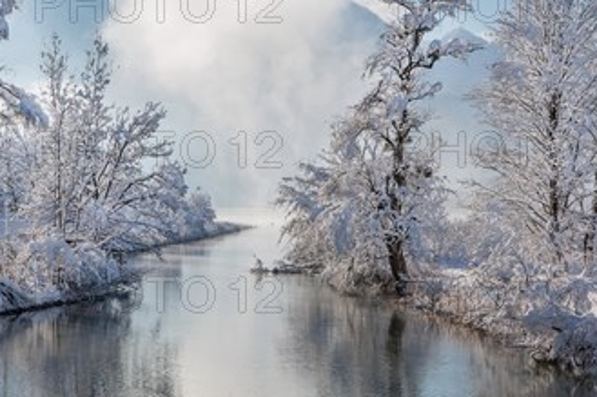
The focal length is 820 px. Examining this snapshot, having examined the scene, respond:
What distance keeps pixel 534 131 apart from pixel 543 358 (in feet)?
31.1

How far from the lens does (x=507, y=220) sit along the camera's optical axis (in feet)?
104

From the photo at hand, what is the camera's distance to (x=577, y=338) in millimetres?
23383

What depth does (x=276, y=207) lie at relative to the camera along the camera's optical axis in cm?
5455

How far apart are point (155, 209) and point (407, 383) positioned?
30354 millimetres

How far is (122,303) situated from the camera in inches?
1504

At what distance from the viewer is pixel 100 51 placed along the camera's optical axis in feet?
154

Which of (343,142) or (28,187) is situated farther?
(28,187)

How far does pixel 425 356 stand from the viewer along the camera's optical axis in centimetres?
2498

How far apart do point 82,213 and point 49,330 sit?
46.8ft

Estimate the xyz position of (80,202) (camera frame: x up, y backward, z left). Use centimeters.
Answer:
(-20, -4382, 1180)

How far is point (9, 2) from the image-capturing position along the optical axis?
22229mm

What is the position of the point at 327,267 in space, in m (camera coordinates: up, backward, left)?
(-3.66, -44.15, -1.50)

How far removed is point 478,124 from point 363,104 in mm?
6588

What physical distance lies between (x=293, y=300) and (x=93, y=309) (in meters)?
9.93

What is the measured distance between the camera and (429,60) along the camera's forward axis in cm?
3808

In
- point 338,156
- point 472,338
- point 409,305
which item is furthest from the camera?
point 338,156

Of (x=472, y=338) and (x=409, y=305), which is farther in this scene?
(x=409, y=305)

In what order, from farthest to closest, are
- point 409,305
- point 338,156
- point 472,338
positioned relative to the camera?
point 338,156, point 409,305, point 472,338

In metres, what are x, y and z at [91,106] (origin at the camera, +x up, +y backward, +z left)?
(5.40, -47.16, 12.05)

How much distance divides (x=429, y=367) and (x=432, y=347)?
3473 millimetres

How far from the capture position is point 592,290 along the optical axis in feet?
78.7
